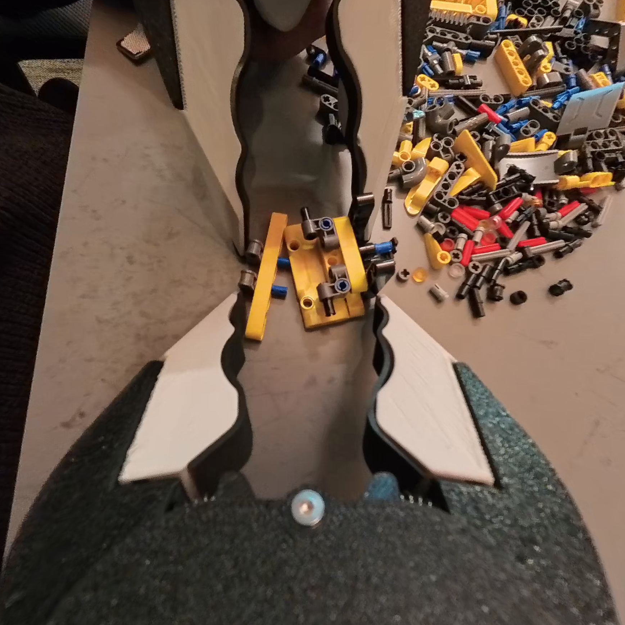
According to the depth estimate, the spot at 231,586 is 4.1 centimetres from the camera.
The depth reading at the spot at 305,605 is 3.9 centimetres.
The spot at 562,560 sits 4.7 centimetres from the camera.
